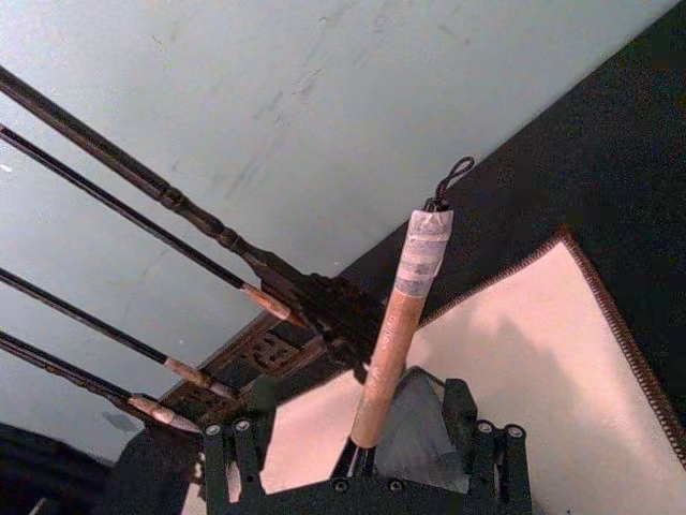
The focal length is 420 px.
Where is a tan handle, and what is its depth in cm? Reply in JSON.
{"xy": [390, 343], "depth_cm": 16.7}
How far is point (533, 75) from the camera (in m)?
0.351
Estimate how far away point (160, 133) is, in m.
0.413
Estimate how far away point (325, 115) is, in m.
0.388
